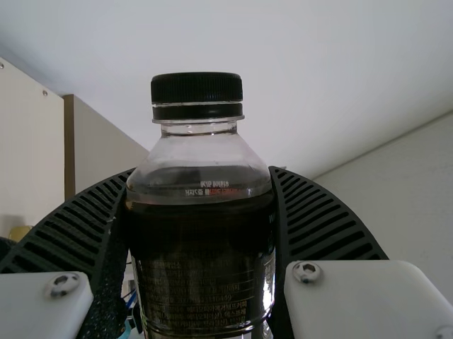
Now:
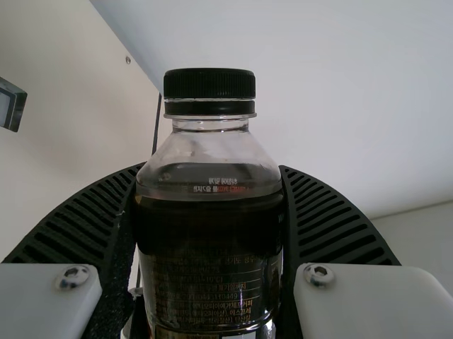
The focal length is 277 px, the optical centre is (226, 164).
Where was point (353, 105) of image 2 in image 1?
[229, 29]
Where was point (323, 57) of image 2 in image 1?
out of view
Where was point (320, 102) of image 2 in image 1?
[186, 27]
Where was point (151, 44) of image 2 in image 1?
out of view
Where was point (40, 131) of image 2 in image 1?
out of view
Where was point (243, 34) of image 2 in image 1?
out of view
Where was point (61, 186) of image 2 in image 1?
out of view
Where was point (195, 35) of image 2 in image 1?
out of view
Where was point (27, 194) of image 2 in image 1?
out of view
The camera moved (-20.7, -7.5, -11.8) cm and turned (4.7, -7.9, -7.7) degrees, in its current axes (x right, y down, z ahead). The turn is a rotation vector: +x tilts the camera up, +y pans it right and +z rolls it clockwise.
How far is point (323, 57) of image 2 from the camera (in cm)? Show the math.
In image 1: out of view, so can't triangulate
Estimated depth: about 57.4 cm
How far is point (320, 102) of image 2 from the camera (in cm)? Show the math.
In image 1: (186, 27)
Lens distortion: small
With the camera's turn undone = (186, 27) rotated by (-4.7, 7.9, 7.7) degrees = (242, 53)
Parallax in x = 242 - 320 = -78 px
Pixels from centre = 242 - 226 = 16 px
Depth = (focal length * move right - pixels from centre * move ahead) / parallax = (277 * (-20.7) - 16 * (-11.8)) / (-78) = (-5733.9 - (-188.8)) / (-78) = -5545.1 / (-78) = 71.1 cm
